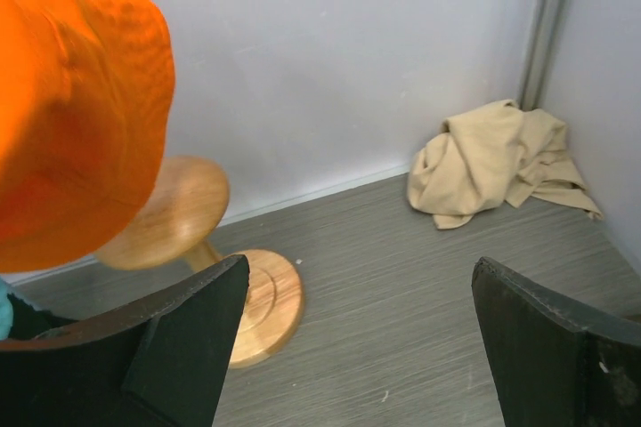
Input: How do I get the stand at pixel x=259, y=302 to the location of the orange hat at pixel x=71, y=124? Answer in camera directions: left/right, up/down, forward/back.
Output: 0.005 m left; 0.145 m up; 0.294 m back.
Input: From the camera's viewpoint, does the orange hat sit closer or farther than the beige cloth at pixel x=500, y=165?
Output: Closer.
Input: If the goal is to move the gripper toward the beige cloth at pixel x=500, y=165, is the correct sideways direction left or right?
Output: Right.
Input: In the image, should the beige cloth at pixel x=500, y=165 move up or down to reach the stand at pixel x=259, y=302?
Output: Down.
